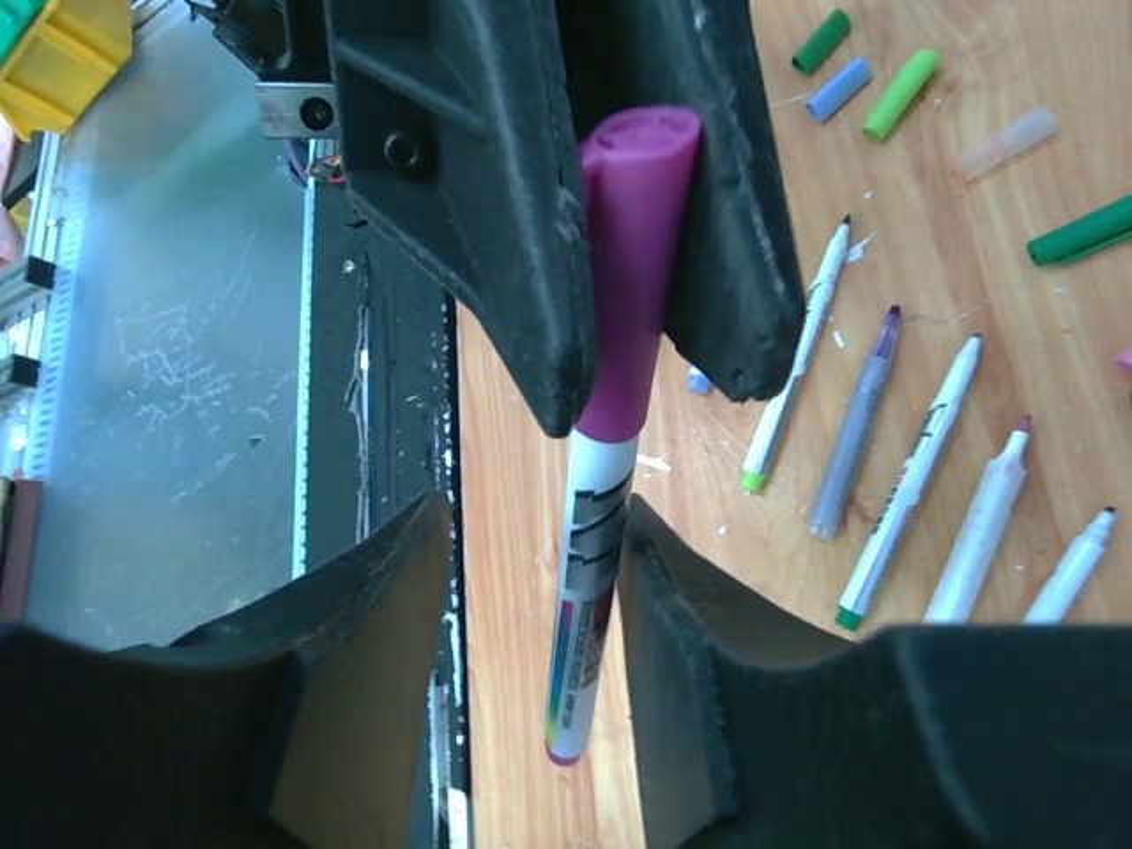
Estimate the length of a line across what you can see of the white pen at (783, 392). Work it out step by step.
Real size ≈ 13.4 cm
Endpoints: (748, 490), (849, 216)
Size in pixels = √((849 − 748)² + (490 − 216)²) = 292 px
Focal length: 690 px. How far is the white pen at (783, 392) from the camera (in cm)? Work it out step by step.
Depth = focal length × real size / size in pixels = 690 × 13.4 / 292 = 31.7 cm
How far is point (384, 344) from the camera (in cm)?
44.9
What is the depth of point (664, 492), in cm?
33.4
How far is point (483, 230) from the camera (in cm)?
8.9
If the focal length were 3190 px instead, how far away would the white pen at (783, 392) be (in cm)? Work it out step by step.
Depth = focal length × real size / size in pixels = 3190 × 13.4 / 292 = 146.4 cm
